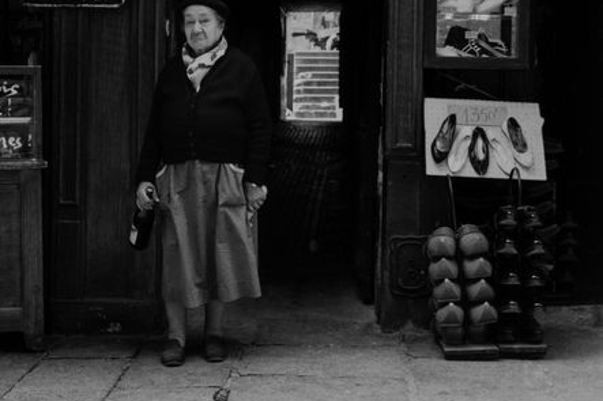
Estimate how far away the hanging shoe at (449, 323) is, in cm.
598.4
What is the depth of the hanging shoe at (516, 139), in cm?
635.9
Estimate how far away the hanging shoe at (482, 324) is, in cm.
599.2
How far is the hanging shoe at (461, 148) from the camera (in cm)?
628.9
